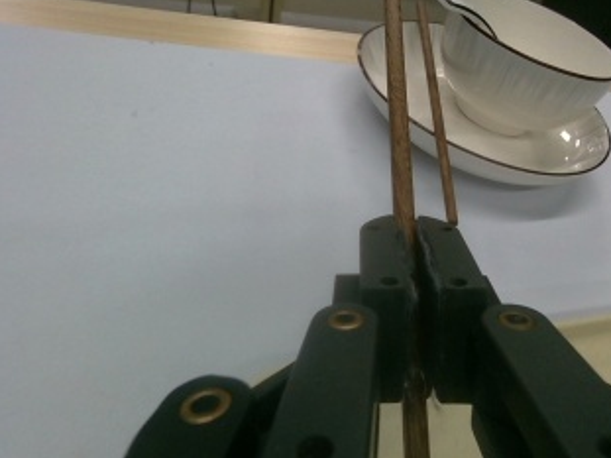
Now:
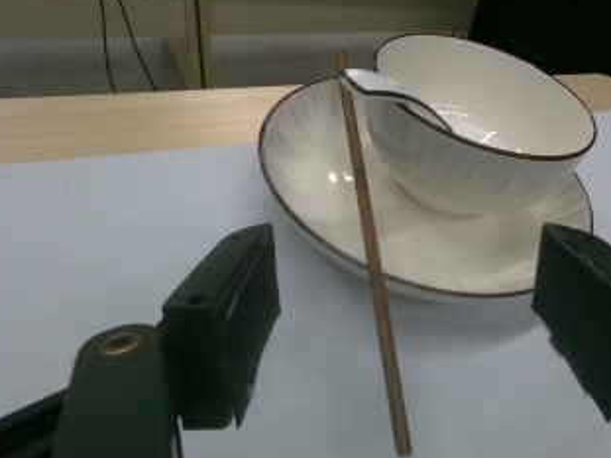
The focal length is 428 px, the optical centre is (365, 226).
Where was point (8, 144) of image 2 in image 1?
[159, 38]
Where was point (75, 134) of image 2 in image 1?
[206, 40]
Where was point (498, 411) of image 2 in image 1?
[513, 256]
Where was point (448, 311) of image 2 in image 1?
[485, 194]
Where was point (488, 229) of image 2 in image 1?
[523, 148]
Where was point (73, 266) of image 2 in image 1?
[218, 112]
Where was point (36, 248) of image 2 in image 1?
[193, 97]
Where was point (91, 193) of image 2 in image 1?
[228, 72]
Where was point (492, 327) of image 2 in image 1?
[516, 210]
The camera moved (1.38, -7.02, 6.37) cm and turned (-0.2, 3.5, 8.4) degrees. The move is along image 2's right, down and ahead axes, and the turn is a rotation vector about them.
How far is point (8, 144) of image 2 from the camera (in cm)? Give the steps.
Match in image 1: (159, 38)
Lens distortion: small
Corrected for the turn = (159, 38) rotated by (0.2, -3.5, -8.4) degrees = (99, 65)
Shift in x = 99 - 8 = 91 px
Pixels from centre = 99 - 365 = -266 px
Depth = (focal length * move right - pixels from centre * move ahead) / shift = (428 * 1.38 - (-266) * 6.37) / 91 = (590.64 - (-1694.42)) / 91 = 2285.06 / 91 = 25.1 cm
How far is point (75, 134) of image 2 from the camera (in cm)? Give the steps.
Match in image 1: (206, 40)
Lens distortion: small
Corrected for the turn = (206, 40) rotated by (0.2, -3.5, -8.4) degrees = (149, 61)
Shift in x = 149 - 75 = 74 px
Pixels from centre = 149 - 365 = -216 px
Depth = (focal length * move right - pixels from centre * move ahead) / shift = (428 * 1.38 - (-216) * 6.37) / 74 = (590.64 - (-1375.92)) / 74 = 1966.56 / 74 = 26.6 cm
